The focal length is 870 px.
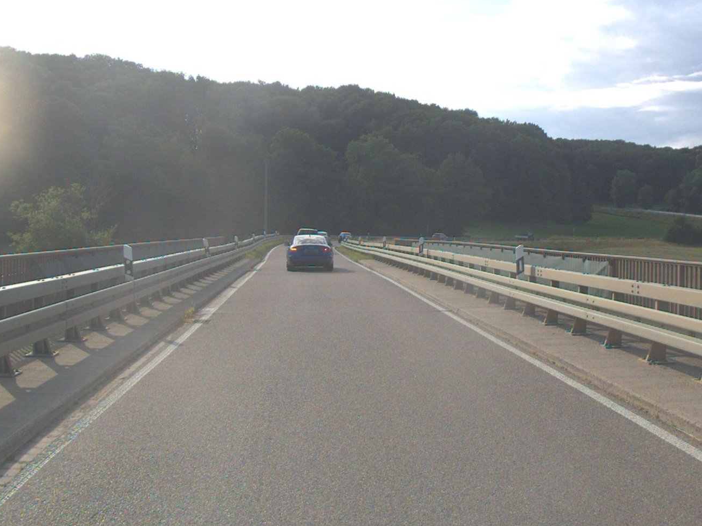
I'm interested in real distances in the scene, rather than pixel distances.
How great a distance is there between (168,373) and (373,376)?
211cm

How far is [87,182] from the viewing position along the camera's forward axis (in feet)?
156

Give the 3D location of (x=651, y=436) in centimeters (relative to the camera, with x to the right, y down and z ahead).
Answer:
(216, 119, 622)

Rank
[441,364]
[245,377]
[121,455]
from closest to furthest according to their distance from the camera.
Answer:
[121,455] → [245,377] → [441,364]

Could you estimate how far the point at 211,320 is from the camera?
14165 mm

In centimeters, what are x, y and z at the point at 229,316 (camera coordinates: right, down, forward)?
(-206, 86, 1493)

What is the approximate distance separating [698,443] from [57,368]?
5.99 metres

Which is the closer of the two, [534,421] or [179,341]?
[534,421]

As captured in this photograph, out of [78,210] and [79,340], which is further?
[78,210]

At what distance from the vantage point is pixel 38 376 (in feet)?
27.2

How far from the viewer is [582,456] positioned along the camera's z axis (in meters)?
5.72

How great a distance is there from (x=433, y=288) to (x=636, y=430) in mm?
13601

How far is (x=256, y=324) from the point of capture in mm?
13574

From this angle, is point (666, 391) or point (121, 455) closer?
point (121, 455)

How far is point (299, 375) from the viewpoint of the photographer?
8.80 meters

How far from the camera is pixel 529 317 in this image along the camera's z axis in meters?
13.3

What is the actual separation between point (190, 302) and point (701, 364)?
33.5 ft

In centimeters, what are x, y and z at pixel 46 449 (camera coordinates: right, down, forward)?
(-208, 122, 611)

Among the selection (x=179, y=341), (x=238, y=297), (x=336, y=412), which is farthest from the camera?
(x=238, y=297)

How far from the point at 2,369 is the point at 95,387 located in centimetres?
94

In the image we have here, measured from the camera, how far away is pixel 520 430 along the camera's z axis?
21.3 ft

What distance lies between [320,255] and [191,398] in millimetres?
25461

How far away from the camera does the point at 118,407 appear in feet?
24.3
